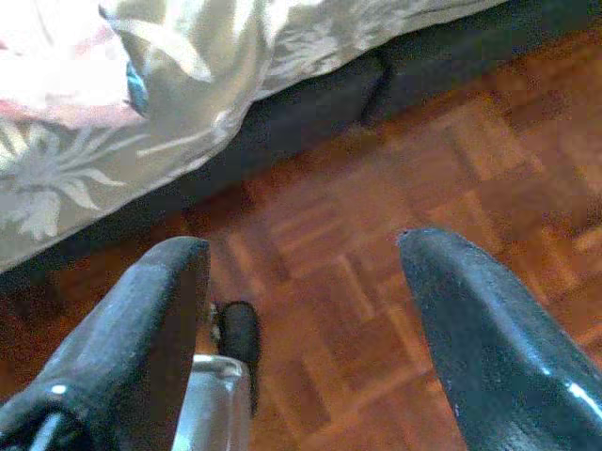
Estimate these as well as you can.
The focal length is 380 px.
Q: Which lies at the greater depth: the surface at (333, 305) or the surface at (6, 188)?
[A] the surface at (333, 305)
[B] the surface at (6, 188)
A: A
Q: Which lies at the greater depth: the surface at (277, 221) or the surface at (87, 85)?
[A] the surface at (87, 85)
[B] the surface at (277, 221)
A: B
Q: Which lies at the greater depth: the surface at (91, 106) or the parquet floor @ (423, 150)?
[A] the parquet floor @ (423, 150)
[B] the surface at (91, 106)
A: A
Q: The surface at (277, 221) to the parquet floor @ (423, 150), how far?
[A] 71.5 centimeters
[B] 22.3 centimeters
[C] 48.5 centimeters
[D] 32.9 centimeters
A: D
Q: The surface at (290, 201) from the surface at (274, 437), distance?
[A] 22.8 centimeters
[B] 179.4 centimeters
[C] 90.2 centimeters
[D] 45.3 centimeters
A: D
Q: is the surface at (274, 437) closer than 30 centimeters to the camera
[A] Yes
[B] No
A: B
